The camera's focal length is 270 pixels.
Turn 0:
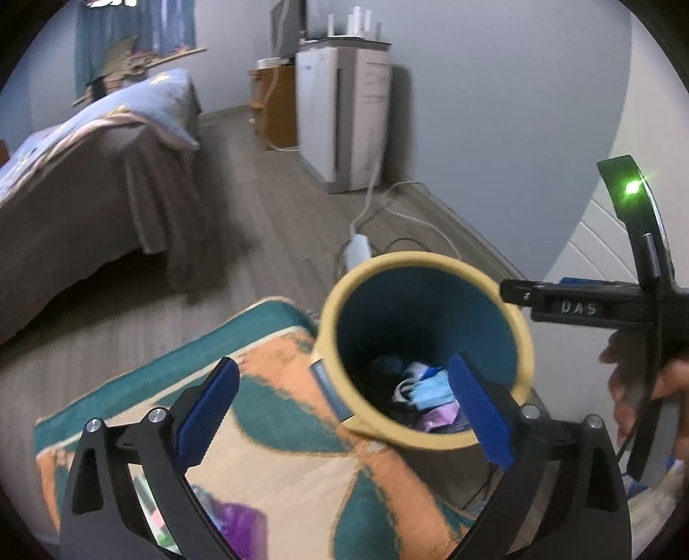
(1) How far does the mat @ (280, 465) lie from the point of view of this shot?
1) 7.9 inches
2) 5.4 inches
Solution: 1
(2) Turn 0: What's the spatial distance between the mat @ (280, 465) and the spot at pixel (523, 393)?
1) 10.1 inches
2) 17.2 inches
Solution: 1
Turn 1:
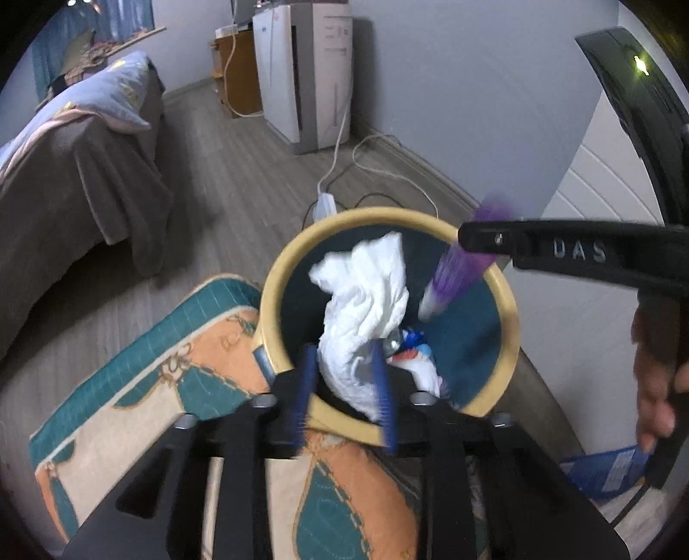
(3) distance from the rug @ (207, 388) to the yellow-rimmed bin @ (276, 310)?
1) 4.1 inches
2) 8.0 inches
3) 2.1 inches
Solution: 1
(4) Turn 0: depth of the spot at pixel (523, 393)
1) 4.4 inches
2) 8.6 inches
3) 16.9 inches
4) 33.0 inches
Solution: 2
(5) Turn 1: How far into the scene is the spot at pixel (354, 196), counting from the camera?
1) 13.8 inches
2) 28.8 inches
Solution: 2
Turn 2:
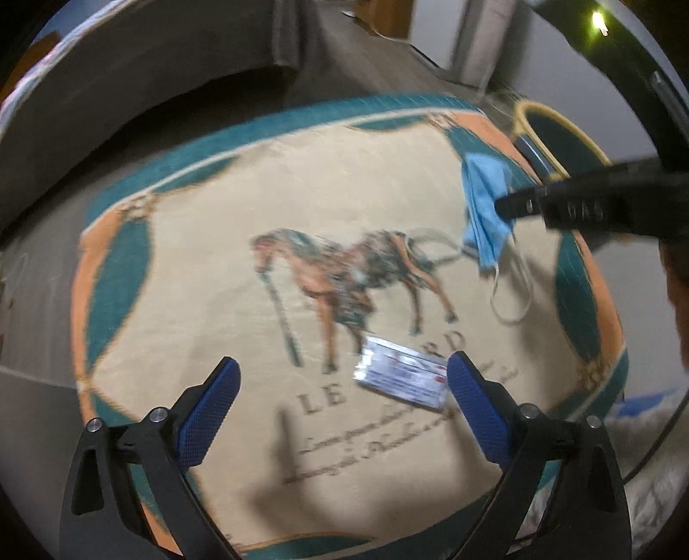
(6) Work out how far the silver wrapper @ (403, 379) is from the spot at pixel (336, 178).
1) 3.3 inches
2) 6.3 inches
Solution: 2
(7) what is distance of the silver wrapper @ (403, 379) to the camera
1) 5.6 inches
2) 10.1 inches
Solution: 1
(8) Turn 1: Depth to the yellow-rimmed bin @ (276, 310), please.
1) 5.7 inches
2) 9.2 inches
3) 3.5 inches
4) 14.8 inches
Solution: 2
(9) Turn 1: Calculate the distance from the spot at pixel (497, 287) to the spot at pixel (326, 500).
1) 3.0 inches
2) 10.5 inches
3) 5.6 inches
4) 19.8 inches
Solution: 2
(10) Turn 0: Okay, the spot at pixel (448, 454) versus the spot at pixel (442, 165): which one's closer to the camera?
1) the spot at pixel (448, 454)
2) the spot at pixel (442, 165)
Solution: 1
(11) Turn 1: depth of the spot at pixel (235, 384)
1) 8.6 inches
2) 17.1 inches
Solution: 1
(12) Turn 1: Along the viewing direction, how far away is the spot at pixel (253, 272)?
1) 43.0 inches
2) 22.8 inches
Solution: 2
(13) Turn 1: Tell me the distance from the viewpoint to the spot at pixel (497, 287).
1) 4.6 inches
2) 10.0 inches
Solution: 2
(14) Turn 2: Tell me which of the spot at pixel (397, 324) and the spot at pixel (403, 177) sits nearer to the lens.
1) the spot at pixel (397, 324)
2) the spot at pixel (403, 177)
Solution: 1
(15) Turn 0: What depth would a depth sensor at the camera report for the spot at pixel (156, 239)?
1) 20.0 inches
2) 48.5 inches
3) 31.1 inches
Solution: 1
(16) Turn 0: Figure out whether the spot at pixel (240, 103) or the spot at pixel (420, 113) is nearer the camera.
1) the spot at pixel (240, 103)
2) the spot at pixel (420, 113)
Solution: 2
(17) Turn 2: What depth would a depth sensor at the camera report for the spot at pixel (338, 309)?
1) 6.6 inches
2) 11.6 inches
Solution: 1
